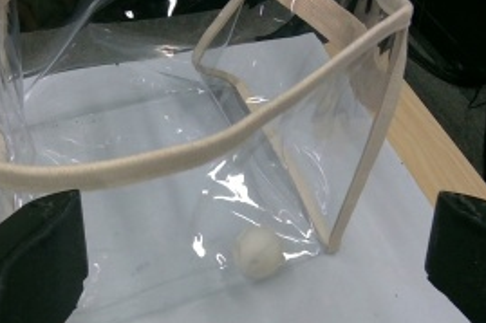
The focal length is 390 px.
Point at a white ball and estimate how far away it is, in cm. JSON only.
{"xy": [257, 255], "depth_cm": 32.4}
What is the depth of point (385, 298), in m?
0.324
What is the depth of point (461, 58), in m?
1.413
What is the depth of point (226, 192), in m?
0.360
